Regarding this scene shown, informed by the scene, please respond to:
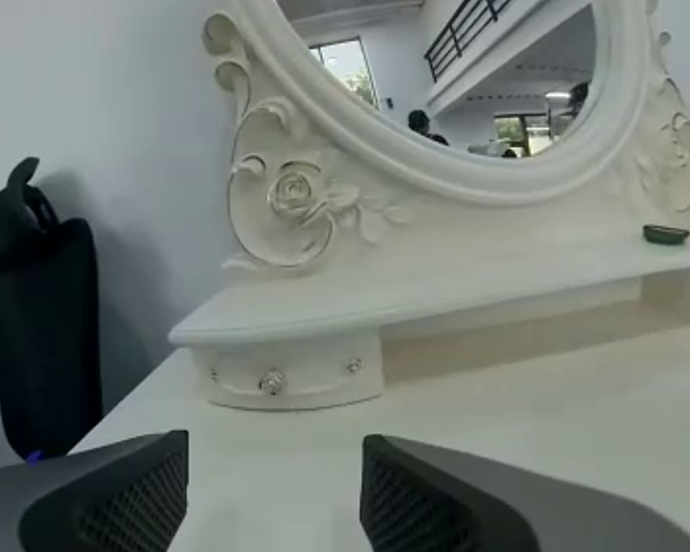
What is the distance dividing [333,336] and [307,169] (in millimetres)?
172

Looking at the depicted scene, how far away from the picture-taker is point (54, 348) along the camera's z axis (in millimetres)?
314

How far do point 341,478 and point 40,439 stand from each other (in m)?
0.587

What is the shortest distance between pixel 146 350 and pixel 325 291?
0.416 metres

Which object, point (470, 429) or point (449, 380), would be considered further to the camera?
point (449, 380)

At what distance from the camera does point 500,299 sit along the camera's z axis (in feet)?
0.731

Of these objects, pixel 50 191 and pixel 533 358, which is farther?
pixel 50 191

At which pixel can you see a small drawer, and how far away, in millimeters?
(278,374), 231 millimeters

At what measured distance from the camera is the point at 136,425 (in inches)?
9.03

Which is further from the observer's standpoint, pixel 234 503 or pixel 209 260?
pixel 209 260

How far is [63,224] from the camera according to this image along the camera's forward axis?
0.323 metres

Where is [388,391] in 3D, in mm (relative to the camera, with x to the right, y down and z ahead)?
(41, 103, 259)

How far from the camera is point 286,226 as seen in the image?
0.316 meters

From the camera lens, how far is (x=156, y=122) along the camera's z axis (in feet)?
1.190

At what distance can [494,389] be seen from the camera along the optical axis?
0.242m

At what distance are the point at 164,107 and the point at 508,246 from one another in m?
0.486

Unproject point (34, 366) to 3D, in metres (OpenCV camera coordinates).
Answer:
(-0.523, 0.152, 0.323)

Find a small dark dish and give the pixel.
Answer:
(665,234)

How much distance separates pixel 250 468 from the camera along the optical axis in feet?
0.609
